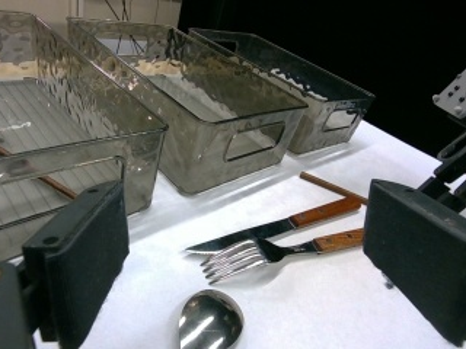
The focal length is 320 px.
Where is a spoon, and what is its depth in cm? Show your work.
Position in the image: (208, 320)
Endpoints: (179, 319), (242, 319)
Size in pixels = 242 - 179 = 63 px
Physical size: about 3.9 cm
Depth = focal length * physical size / size in pixels = 320 * 3.9 / 63 = 19.8 cm
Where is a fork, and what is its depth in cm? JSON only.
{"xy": [241, 256], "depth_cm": 23.2}
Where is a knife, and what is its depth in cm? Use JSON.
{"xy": [255, 233], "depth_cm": 26.3}
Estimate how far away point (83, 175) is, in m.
0.269
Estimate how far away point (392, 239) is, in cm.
8.8
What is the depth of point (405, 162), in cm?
48.7
